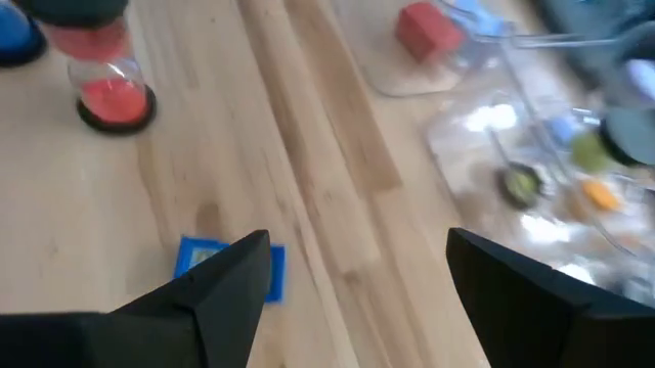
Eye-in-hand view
In this camera frame, the fingers aim at the blue block located at (277, 274) once they move down.
Relative to the end effector, the blue block located at (277, 274) falls on the left.
The forward distance from the fingertips along the approach axis to the blue block located at (277, 274) is 7.4 centimeters.
